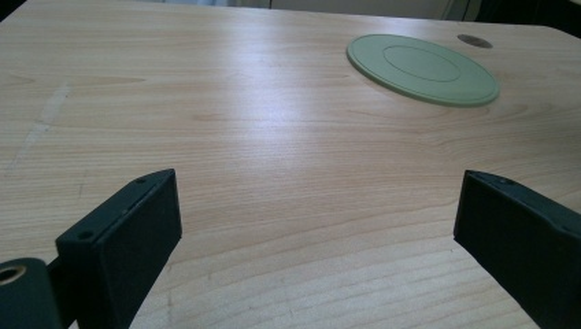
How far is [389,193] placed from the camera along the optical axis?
0.573 ft

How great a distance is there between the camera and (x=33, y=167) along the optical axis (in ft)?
0.50

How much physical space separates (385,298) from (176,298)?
0.288ft

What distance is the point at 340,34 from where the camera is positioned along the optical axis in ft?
1.18

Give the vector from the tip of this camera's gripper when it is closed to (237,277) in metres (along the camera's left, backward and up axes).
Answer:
(0.032, -0.013, -0.041)

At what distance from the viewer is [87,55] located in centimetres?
24.3

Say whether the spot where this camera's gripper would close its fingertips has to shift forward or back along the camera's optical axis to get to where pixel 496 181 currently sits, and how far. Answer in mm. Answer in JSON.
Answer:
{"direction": "back", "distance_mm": 30}

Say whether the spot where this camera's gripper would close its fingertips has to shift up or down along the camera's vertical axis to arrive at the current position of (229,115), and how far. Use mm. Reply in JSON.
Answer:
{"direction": "up", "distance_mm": 42}

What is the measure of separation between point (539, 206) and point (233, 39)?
299mm

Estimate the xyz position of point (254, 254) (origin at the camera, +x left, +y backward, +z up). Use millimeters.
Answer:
(17, -136, -41)

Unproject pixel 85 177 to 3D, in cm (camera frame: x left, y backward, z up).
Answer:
(10.7, -15.4, -0.7)

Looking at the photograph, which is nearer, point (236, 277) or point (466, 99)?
point (236, 277)

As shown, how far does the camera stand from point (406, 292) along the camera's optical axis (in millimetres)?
132

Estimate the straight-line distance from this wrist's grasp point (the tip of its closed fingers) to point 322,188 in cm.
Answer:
5.9

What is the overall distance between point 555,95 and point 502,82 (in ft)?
0.18

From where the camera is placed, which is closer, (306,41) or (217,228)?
(217,228)

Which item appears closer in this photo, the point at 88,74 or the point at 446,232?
the point at 446,232

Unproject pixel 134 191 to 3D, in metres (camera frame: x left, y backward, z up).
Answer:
(0.041, -0.078, -0.007)

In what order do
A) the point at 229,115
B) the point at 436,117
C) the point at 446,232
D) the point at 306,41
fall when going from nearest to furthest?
the point at 446,232
the point at 229,115
the point at 436,117
the point at 306,41

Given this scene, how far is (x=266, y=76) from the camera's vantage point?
0.26 metres

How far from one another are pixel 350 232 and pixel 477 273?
64 millimetres

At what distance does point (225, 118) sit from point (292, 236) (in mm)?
102

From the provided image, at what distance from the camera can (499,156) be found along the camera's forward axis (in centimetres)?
21.7

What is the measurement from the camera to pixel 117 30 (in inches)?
11.22

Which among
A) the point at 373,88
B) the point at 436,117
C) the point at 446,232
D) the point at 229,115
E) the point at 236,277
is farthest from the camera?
the point at 373,88

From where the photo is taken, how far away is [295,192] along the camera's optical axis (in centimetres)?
16.6

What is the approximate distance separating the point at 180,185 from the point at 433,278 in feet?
0.44
